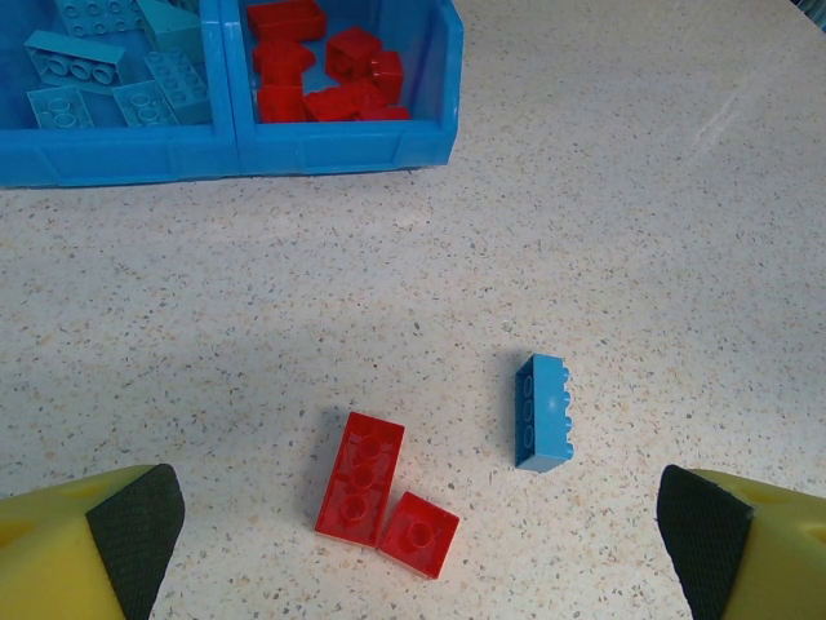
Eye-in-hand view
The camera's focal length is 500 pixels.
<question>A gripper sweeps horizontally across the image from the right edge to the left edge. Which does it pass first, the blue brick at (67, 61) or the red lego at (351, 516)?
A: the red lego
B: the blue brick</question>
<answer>A</answer>
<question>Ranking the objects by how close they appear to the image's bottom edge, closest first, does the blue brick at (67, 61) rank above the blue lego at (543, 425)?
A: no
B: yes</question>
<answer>A</answer>
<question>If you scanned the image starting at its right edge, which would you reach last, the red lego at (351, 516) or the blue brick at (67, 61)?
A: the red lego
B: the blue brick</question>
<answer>B</answer>
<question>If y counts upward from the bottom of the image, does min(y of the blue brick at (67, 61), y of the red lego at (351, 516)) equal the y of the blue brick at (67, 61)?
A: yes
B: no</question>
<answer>B</answer>
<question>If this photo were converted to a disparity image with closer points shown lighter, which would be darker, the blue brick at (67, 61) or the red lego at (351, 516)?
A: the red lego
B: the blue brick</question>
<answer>B</answer>
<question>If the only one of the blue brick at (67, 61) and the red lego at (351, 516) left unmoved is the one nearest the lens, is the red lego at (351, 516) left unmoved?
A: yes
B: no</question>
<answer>A</answer>
